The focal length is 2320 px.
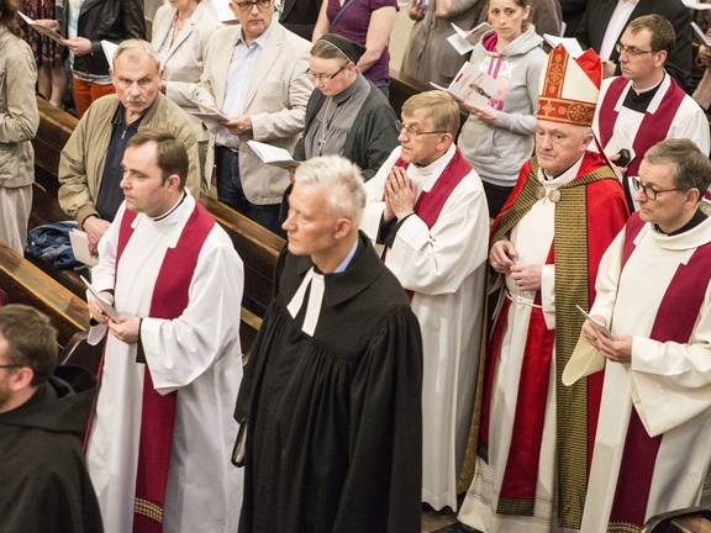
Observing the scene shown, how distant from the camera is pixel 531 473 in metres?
9.51

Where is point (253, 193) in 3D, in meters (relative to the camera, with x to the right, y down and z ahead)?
(-0.51, -0.37, 11.67)

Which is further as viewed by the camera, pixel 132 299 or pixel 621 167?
pixel 621 167

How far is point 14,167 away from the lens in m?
11.4

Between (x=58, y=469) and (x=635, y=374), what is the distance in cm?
291

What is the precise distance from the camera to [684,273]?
319 inches

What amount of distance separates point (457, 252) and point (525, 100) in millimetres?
2437

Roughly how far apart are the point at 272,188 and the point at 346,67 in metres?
1.54

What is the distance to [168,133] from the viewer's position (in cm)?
823

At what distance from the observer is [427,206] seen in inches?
363

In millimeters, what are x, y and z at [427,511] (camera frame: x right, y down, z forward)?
(314, 1066, 10102)

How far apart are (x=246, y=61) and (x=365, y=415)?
5188mm

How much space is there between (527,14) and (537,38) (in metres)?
0.14

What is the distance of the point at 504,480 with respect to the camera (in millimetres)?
9510

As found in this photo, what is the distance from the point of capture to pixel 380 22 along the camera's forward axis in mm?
13182

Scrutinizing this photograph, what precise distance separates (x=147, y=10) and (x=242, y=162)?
22.3 feet

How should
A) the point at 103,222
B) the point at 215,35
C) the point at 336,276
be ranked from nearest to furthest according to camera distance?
1. the point at 336,276
2. the point at 103,222
3. the point at 215,35

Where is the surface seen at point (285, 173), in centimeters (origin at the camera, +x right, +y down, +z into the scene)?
(-35, -46, 1158)

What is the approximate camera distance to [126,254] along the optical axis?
836 cm

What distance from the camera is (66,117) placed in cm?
1333

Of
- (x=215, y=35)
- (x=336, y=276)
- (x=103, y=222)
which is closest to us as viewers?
(x=336, y=276)

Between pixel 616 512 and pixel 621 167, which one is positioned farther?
pixel 621 167
